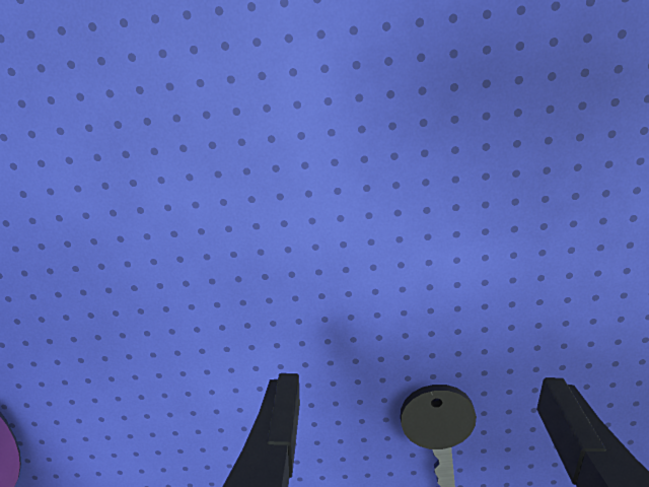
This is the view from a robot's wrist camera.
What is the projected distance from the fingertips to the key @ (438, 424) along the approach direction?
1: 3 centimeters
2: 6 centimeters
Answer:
1
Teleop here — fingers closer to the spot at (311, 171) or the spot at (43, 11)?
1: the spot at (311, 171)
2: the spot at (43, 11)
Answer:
1
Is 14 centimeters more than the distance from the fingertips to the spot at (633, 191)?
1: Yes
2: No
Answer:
1
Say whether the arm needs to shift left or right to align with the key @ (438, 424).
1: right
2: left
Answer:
1
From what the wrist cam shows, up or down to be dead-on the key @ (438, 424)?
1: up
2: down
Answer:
2
